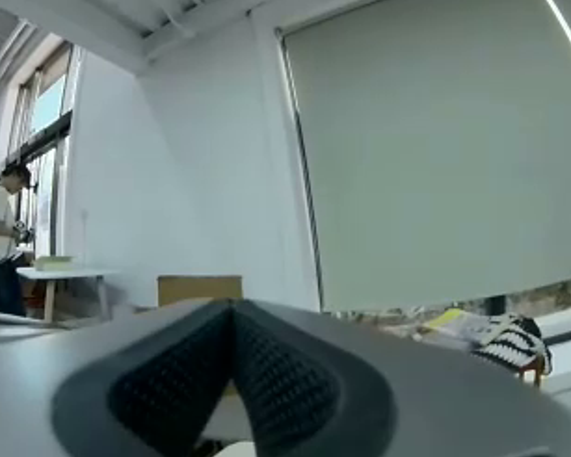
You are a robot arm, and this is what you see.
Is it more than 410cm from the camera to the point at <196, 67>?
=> nope
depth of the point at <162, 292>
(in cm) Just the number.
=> 175.8
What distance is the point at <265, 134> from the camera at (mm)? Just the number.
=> 1547
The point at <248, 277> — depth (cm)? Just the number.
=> 159.3
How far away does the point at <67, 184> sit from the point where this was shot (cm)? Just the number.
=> 242.0
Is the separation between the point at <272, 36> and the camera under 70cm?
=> nope
